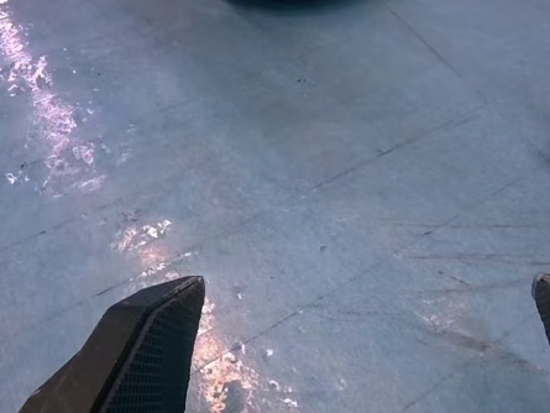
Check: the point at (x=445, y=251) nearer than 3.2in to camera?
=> no
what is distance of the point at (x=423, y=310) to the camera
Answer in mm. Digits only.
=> 132
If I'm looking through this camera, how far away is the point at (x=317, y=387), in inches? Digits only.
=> 4.7
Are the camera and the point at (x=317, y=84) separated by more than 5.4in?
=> yes
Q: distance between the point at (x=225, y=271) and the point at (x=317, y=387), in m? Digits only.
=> 0.045
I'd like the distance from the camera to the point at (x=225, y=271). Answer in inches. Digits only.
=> 5.8
